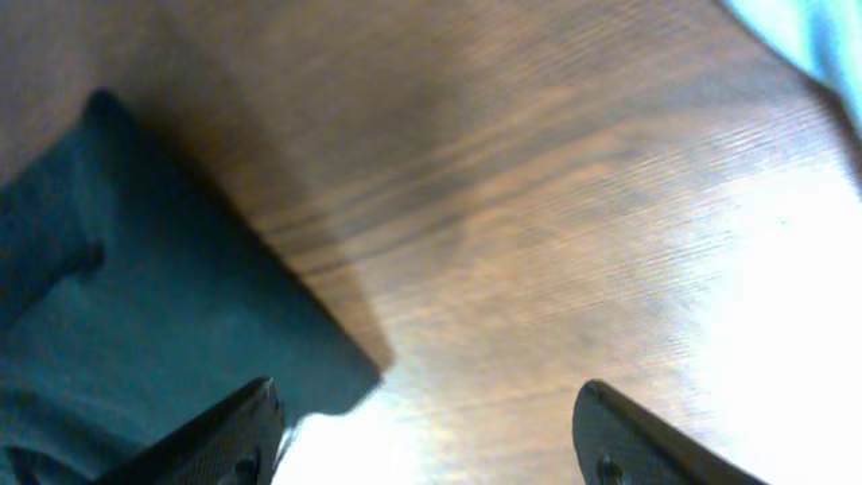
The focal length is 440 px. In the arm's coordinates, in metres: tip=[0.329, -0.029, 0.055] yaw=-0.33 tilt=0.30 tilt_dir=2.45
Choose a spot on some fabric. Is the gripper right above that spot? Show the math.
Fabric: pixel (810, 28)
Spot straight below the gripper: (479, 284)
Offset right in the image ≈ 0.076 m
Offset up in the image ≈ 0.078 m
Image right, in the arm's axes = (cos(yaw), sin(yaw)) = (cos(-0.33), sin(-0.33)) = (0.946, -0.324)
Image up, in the arm's axes = (-sin(yaw), cos(yaw)) = (0.324, 0.946)
Move = offset right × image right + offset up × image up = 0.076 × (0.946, -0.324) + 0.078 × (0.324, 0.946) = (0.097, 0.049) m
New position = tip + move = (0.329, -0.029) + (0.097, 0.049) = (0.426, 0.020) m
Distance to move = √(0.097² + 0.049²) = 0.109 m
Lined up (within 0.02 m)? 0.109 ≥ 0.02, so no
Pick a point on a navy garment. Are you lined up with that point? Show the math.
Navy garment: pixel (156, 311)
Spot straight below the gripper: (479, 284)
Offset right in the image ≈ -0.127 m
Offset up in the image ≈ -0.021 m
Image right, in the arm's axes = (cos(yaw), sin(yaw)) = (cos(-0.33), sin(-0.33)) = (0.946, -0.324)
Image up, in the arm's axes = (-sin(yaw), cos(yaw)) = (0.324, 0.946)
Move = offset right × image right + offset up × image up = -0.127 × (0.946, -0.324) + (-0.021) × (0.324, 0.946) = (-0.127, 0.021) m
New position = tip + move = (0.329, -0.029) + (-0.127, 0.021) = (0.202, -0.008) m
Distance to move = √((-0.127)² + 0.021²) = 0.129 m
Lined up (within 0.02 m)? 0.129 ≥ 0.02, so no
